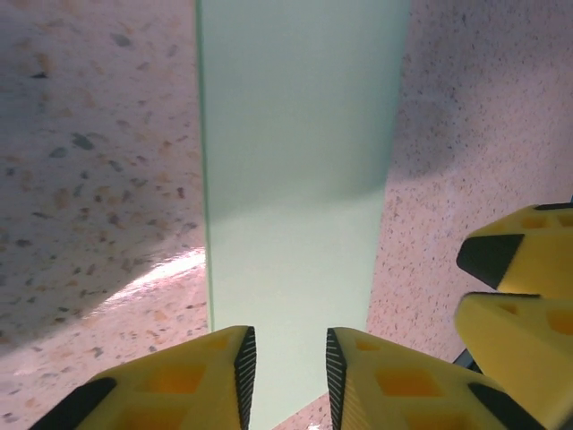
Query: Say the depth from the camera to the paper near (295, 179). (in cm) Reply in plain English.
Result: 13.5 cm from the camera.
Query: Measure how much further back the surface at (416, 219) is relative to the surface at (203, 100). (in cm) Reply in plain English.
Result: 10.6 cm.
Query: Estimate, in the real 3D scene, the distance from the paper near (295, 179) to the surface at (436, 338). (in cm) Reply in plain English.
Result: Estimated: 22.7 cm.
